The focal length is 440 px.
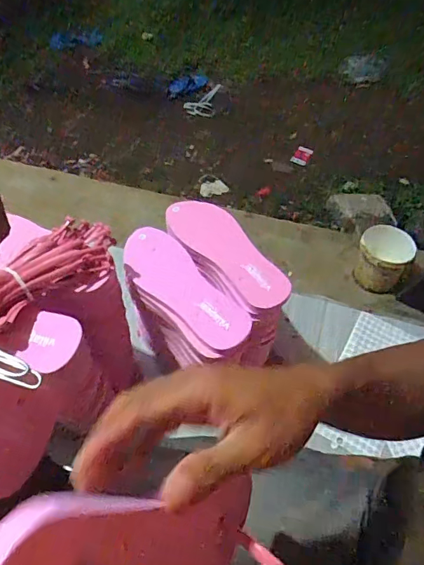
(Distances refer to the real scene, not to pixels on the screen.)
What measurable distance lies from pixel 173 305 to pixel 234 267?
110mm

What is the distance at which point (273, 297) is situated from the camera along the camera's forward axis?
61.8 centimetres

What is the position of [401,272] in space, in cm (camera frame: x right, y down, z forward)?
(42.9, -2.3, 97.5)

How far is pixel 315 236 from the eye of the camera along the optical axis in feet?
3.927

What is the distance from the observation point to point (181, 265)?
65.9cm

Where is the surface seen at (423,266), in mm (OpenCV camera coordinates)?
(476, -36, 965)

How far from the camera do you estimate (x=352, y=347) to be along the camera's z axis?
0.840 m

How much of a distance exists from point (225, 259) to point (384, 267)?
1.592ft

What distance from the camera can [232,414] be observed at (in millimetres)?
232

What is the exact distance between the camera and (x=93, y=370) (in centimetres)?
81.0

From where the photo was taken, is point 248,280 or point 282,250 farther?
point 282,250

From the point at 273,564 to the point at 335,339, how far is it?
597 millimetres

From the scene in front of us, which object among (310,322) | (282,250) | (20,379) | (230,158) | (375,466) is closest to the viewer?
(20,379)

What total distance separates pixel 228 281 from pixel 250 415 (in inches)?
16.46

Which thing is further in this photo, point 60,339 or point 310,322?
point 310,322

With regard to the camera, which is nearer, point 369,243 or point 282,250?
point 369,243

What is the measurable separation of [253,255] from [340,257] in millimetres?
627

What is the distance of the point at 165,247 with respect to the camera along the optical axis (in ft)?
2.213

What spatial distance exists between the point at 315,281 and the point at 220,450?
1070mm

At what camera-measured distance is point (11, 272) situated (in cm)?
52.0

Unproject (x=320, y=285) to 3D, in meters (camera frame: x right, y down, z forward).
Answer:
(0.312, 0.008, 1.245)

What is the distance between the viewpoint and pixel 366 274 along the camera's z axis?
3.270 ft

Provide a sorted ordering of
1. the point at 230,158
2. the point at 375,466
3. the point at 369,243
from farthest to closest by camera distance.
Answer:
the point at 230,158 > the point at 369,243 > the point at 375,466
